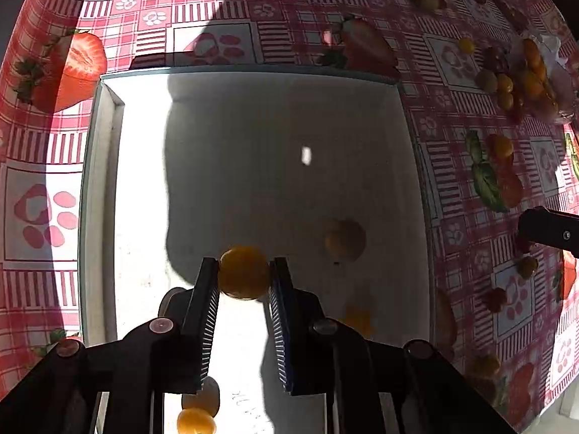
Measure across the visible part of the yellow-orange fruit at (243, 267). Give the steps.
Actual size ≈ 2.2 cm
Edge pixels: (242, 300), (245, 245)
Size in pixels = √((245 − 242)² + (300 − 245)²) = 55 px
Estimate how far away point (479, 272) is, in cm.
20.0
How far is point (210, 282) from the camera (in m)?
0.101
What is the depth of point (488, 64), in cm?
24.9
